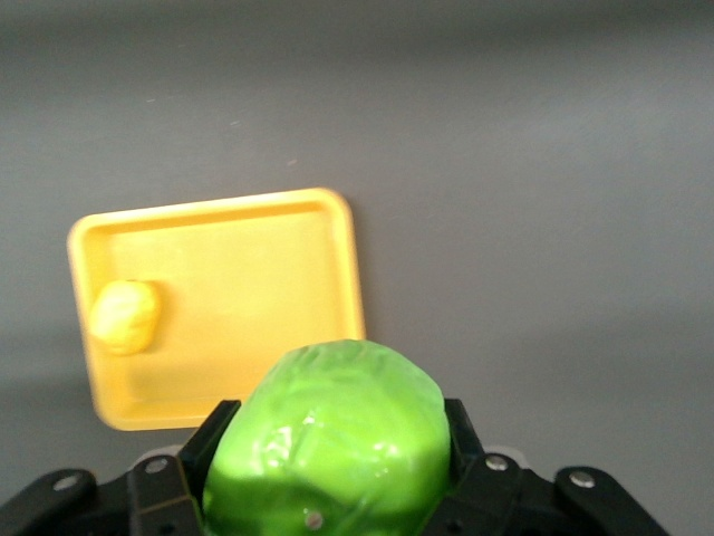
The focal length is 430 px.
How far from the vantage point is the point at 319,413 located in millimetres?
126

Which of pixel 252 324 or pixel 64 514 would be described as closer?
pixel 64 514

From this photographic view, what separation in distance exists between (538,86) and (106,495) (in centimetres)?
51.9

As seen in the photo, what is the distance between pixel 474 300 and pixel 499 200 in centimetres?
11.9

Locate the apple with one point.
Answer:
(329, 441)

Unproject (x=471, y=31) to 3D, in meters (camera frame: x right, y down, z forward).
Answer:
(0.123, -0.263, 0.473)

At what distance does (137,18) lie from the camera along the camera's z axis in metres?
0.498

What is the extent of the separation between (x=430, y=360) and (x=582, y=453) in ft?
0.710

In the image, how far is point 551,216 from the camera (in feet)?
1.599

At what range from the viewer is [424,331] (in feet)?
1.681

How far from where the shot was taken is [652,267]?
485 millimetres

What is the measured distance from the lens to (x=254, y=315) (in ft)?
1.718

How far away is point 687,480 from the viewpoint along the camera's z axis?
508mm

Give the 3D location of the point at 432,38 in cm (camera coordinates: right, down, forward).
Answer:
(8.1, -25.7, 47.7)

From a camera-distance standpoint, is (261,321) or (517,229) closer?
(517,229)

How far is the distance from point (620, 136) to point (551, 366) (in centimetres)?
27.0

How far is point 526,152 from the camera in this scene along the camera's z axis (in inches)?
18.98

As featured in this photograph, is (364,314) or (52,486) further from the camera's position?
(364,314)
